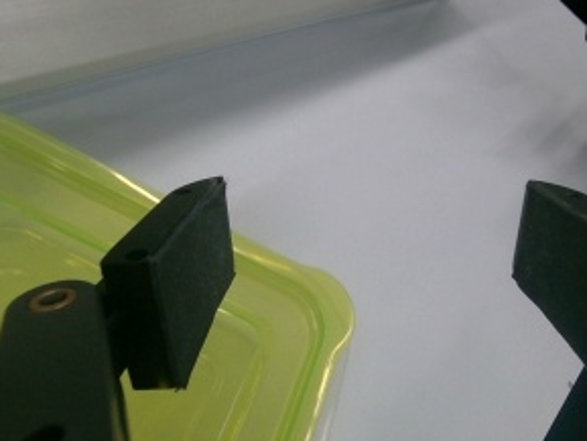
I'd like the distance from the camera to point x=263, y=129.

25.0 centimetres

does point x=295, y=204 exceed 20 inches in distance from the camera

No

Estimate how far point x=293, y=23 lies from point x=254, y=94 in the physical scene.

6.7 centimetres

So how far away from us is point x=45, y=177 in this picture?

19.9 centimetres

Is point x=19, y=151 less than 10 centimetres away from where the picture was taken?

No

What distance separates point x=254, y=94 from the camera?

26.1 centimetres

